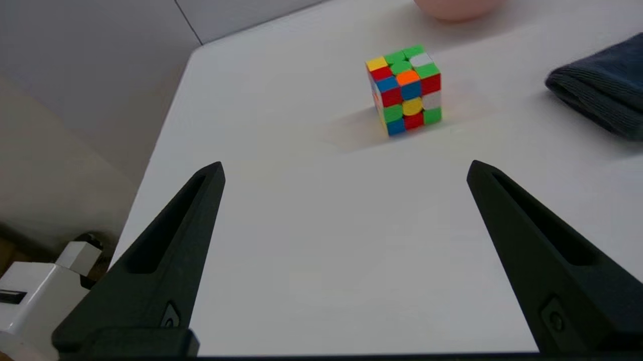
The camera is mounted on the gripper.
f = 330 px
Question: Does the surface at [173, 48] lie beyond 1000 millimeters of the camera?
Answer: no

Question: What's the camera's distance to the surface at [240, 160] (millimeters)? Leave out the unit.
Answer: 372

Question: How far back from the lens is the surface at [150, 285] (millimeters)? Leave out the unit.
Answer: 69

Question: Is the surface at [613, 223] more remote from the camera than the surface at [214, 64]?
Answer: no

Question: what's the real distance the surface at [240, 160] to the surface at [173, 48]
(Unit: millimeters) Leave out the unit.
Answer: 392

